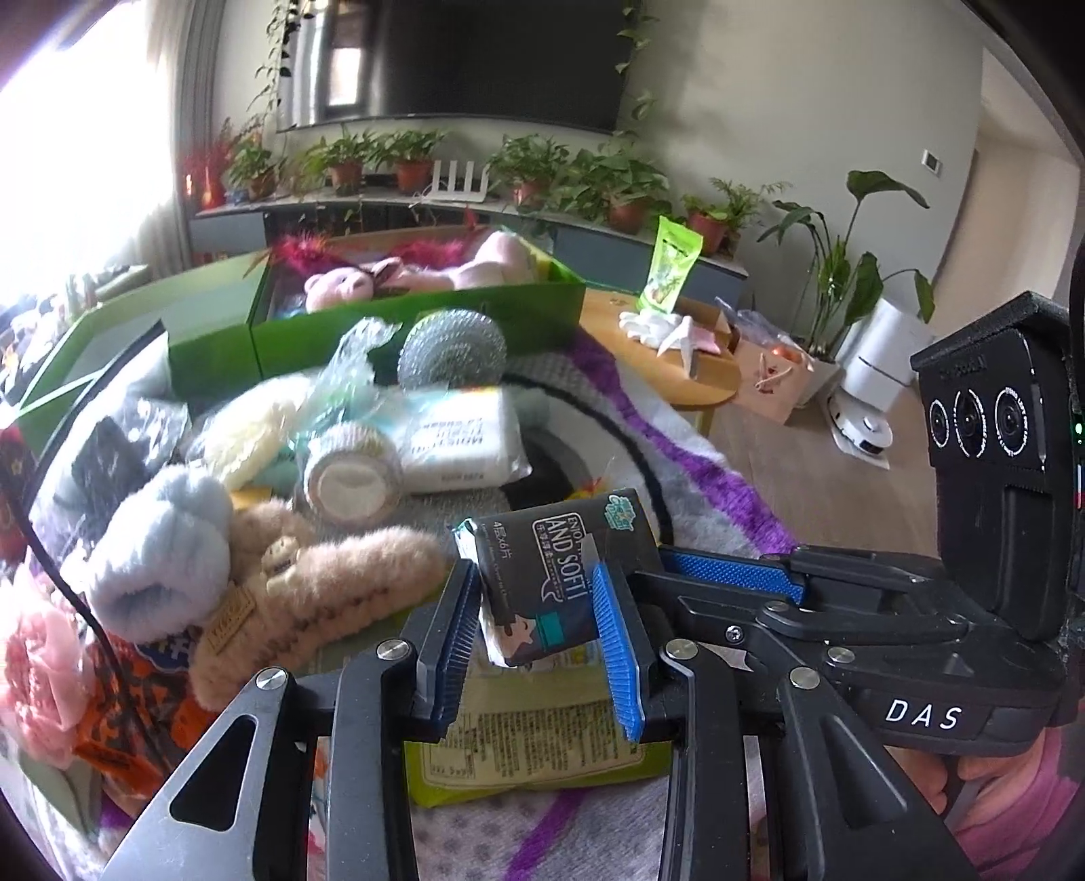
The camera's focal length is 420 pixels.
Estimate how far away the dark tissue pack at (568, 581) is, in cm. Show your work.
Real size ≈ 4.4 cm
Edge pixels: (547, 505), (586, 642)
Apparent size = √((586 − 547)² + (642 − 505)²) = 142 px
Depth = focal length × real size ÷ apparent size = 420 × 4.4 ÷ 142 = 13.0 cm
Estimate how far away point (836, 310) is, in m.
1.162
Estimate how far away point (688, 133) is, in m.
1.109
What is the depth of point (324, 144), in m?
1.132
